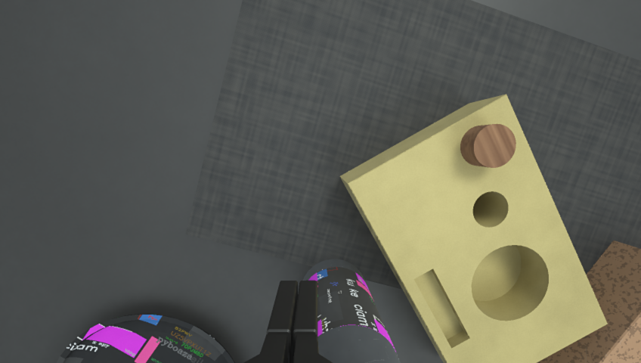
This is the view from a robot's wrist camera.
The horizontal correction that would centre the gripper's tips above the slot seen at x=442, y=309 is 4.1 inches.
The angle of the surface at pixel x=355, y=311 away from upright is 0 deg.
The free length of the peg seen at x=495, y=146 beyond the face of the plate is 0.6 inches.
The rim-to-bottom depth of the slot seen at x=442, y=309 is 0.3 inches.
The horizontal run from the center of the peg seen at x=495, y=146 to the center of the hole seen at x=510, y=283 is 3.8 inches.
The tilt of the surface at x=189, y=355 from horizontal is 0 deg.
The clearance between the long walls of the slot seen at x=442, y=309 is 0.6 inches.
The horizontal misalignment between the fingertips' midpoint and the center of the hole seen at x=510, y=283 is 5.6 inches.
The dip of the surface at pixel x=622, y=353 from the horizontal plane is 0 deg.
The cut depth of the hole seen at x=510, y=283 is 1.0 inches.
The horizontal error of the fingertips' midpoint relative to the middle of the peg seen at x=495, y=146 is 5.1 inches.
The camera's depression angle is 82 deg.
